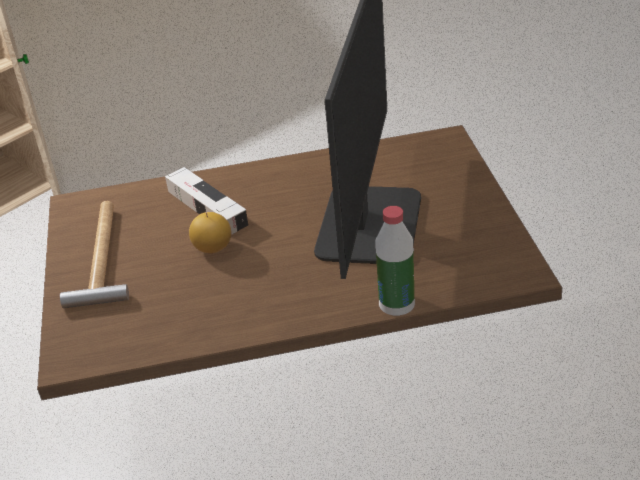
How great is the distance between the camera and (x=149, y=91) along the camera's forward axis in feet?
11.57

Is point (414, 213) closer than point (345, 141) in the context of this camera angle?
No

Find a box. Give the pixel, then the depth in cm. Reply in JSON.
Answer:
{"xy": [205, 198], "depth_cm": 175.5}

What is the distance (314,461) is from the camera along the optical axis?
2098mm

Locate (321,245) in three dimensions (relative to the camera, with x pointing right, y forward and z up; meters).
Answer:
(0.003, 1.659, -0.010)

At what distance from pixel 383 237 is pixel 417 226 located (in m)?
0.27

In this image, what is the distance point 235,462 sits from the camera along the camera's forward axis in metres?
2.12

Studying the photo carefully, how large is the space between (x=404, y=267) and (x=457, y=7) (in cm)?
265.1

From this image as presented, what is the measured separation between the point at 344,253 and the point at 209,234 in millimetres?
306

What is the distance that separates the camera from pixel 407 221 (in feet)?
5.55

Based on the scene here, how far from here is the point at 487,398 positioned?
7.223 ft

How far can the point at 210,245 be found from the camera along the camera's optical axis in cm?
164.6

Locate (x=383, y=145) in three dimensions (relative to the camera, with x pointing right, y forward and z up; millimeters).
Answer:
(128, 1917, 191)

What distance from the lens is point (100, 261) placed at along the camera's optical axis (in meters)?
1.65

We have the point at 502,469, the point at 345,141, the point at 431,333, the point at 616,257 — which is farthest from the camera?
the point at 616,257

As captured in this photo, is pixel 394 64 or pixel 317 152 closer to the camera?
pixel 317 152

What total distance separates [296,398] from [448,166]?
2.395ft

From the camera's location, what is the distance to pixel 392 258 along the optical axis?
1444mm

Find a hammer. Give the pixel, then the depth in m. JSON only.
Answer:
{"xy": [98, 269], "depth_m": 1.634}
